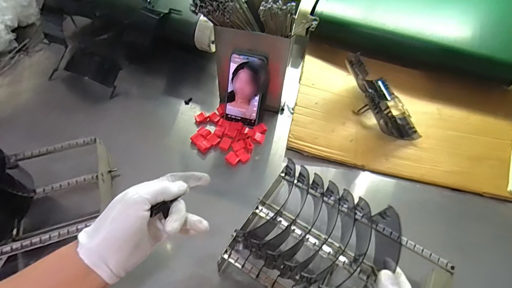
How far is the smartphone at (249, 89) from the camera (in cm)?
61.1
